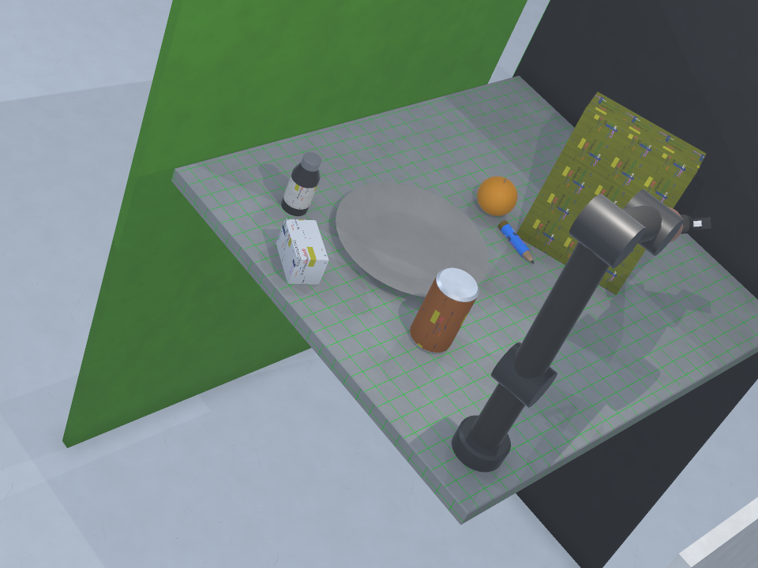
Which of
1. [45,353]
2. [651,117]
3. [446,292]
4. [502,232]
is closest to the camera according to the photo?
[446,292]

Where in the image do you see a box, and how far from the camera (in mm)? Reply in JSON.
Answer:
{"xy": [302, 252], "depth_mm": 1857}

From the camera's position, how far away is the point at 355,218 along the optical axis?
2017 mm

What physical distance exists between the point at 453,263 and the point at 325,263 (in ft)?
0.831

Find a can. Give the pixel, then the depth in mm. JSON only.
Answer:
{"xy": [444, 310], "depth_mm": 1813}

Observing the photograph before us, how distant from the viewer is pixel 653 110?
227.9cm

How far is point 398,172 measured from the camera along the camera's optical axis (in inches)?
84.71

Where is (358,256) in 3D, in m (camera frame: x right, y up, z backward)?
(-0.031, 0.042, -1.949)

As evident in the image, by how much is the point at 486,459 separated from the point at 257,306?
1011 mm

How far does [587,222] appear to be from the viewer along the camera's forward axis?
142.9 cm

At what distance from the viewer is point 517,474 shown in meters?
1.767

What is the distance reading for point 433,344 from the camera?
6.102 ft

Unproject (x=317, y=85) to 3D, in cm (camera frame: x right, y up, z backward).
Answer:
(-10.7, 34.3, -219.3)

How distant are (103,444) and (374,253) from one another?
89.5 centimetres

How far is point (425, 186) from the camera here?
7.051 ft

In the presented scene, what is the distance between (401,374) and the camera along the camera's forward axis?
1.828 metres

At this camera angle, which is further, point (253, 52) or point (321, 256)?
point (253, 52)

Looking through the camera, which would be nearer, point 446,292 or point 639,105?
point 446,292

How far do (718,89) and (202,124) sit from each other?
876 millimetres
